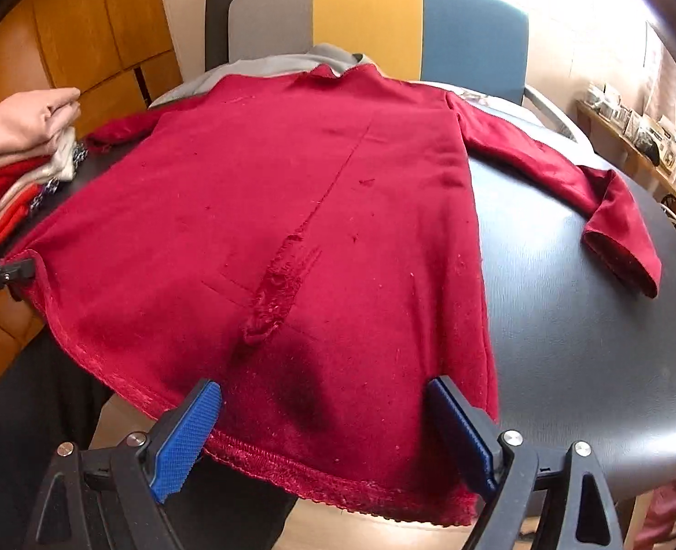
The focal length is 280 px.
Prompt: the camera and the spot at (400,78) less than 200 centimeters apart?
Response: yes

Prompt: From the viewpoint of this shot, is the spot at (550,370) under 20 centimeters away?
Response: yes

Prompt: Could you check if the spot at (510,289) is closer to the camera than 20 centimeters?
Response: yes

